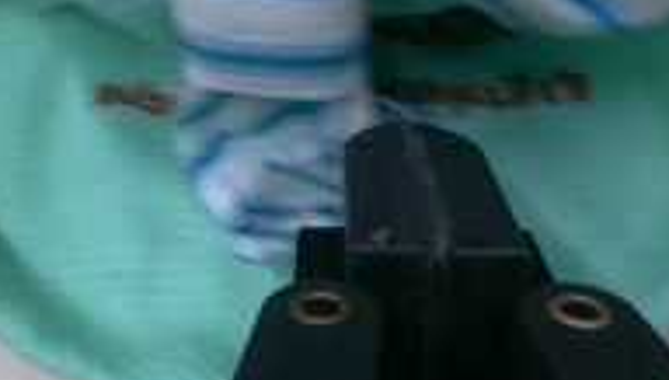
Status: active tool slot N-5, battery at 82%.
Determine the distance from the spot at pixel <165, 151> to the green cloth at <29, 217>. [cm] ~3 centimetres
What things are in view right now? A black gripper, a green cloth with reddish-brown lettering, and white fabric with blue stripes.
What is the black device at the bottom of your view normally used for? It is a gripper, used for grasping and holding objects.
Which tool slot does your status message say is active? Slot N-5.
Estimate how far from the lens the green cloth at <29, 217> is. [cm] Estimated at 14 centimetres.
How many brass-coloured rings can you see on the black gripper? Two rings.
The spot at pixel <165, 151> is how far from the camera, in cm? It's about 15 centimetres away.
